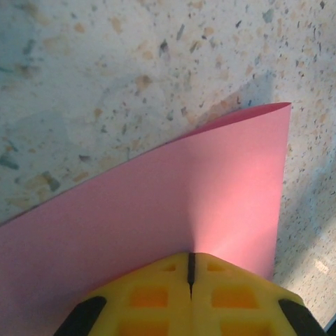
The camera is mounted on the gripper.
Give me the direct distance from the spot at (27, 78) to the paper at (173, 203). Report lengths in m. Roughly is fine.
0.05
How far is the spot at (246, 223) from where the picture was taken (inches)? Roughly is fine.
4
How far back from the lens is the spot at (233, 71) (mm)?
74
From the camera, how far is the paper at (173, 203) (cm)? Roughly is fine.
8
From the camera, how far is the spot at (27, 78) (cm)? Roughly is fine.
5
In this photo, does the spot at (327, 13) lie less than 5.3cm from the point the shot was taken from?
Nope
